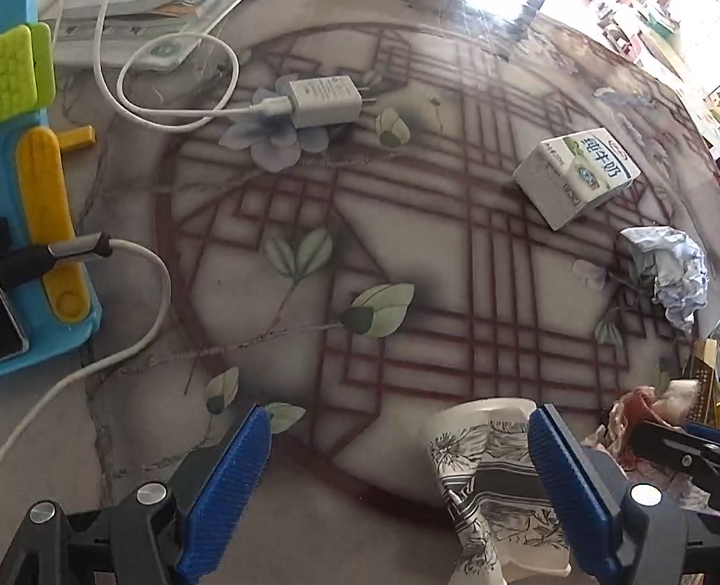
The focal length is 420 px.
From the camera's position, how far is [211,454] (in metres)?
0.089

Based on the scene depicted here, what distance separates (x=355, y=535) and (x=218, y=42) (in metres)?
0.324

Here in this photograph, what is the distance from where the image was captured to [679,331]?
261 mm

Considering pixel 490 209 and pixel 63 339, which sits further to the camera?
pixel 490 209

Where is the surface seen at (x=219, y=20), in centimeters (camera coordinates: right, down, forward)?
(-12.1, -22.2, 27.4)

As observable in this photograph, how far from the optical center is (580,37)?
19.49 inches

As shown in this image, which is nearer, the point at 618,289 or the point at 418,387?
the point at 418,387

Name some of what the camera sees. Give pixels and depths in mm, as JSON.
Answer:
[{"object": "crushed printed paper cup", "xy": [495, 492], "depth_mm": 148}, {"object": "patterned table", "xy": [400, 228], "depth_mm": 234}, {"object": "white milk carton", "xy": [579, 174], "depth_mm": 241}, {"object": "charger plug", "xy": [326, 100], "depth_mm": 240}]

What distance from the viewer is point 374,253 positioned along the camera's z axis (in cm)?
22.2

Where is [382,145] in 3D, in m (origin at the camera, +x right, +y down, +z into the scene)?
(0.013, -0.096, 0.261)

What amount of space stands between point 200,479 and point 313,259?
14.6 centimetres

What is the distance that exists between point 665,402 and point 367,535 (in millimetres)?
176

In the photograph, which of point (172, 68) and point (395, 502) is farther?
point (172, 68)

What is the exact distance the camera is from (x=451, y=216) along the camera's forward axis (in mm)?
247

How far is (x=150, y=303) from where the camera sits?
0.182m

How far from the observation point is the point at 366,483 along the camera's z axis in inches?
6.67

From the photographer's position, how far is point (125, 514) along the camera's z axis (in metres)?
0.065

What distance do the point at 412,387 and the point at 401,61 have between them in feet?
0.891
